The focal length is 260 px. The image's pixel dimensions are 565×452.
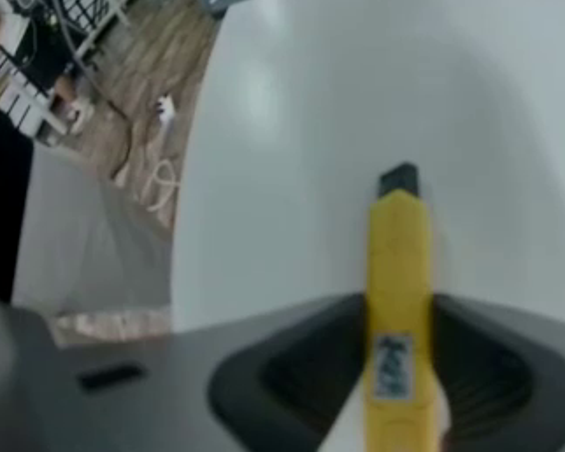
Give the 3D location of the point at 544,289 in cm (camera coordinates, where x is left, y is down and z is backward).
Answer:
(-11.3, 3.8, -8.2)

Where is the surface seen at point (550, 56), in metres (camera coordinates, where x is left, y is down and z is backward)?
(-0.195, -0.128, -0.102)

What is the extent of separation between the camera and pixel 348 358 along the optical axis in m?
0.10

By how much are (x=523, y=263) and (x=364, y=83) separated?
0.508 ft

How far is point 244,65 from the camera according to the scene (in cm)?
22.2

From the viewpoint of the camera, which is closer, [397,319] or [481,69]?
[397,319]

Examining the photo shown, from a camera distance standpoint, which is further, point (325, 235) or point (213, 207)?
point (213, 207)

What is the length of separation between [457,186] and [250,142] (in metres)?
0.14

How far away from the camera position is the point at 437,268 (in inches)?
4.31

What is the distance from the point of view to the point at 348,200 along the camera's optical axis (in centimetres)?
14.0

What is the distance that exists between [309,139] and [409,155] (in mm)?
65

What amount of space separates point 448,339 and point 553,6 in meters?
0.33

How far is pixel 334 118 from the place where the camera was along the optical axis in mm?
162

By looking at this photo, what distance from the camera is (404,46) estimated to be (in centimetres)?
16.1

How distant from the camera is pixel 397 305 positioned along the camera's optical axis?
0.10 meters

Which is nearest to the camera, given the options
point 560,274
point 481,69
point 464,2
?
point 560,274

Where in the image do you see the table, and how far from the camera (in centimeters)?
(532,113), 10.3 centimeters

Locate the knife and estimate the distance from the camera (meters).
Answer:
(397, 323), 0.101 meters

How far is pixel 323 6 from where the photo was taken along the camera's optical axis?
0.724 feet
